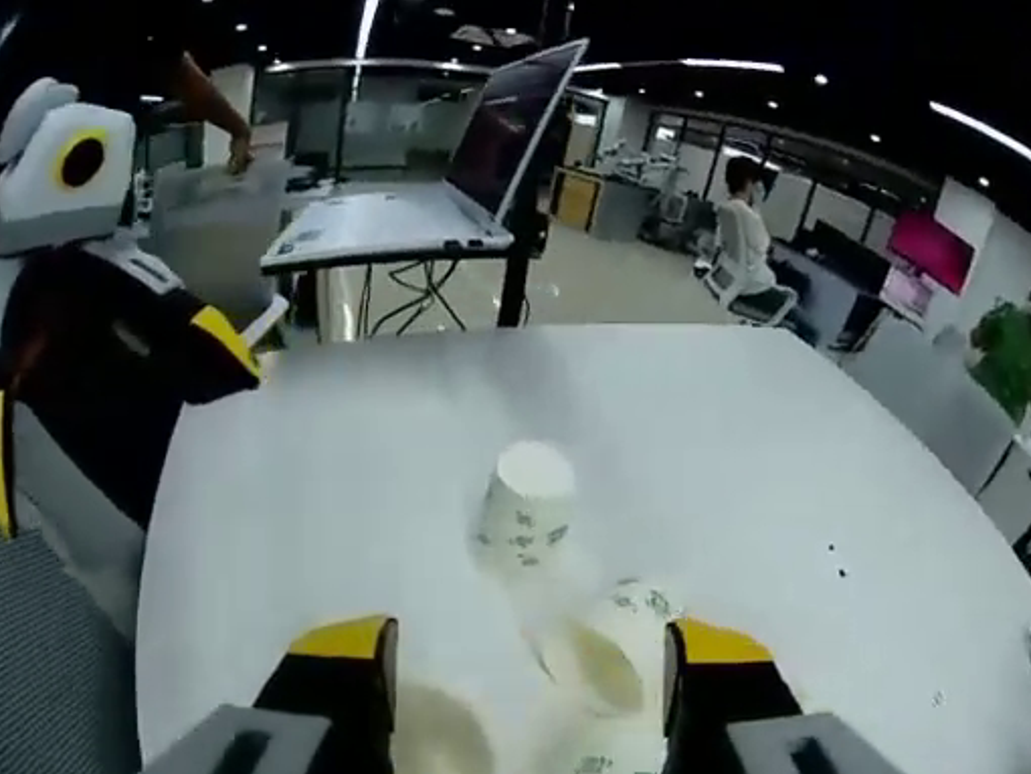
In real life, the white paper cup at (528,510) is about 9 cm long.
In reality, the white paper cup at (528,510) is 6 cm wide.
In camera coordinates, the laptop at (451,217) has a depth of 49 cm.
